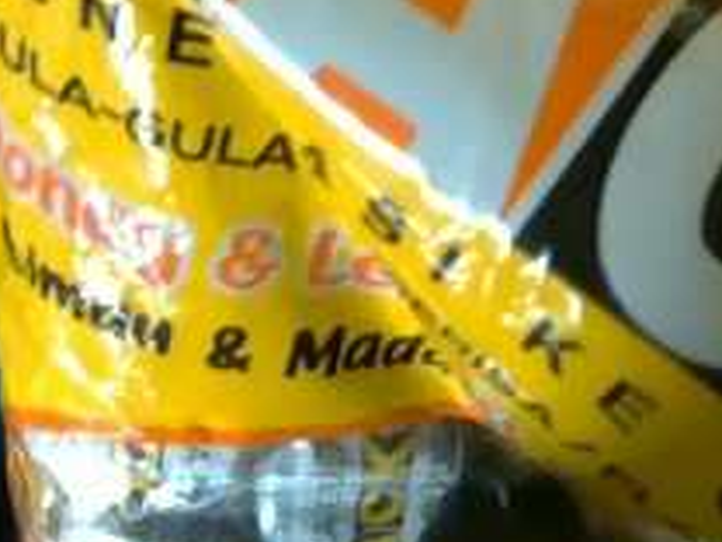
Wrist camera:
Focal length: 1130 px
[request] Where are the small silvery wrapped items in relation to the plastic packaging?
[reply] inside it, seen through the clear part
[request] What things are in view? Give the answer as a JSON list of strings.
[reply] ["yellow plastic bag with printed lettering", "small wrapped items"]
[request] Is the gap between the camera and the spot at pixel (x=300, y=324) smaller than 5 centimetres? Answer yes or no.
[reply] No
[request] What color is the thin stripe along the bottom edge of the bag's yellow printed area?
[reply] orange
[request] Of the two, the spot at pixel (x=574, y=512) and the yellow bag seen at (x=432, y=57), which one is farther back?
[reply] The spot at pixel (x=574, y=512)
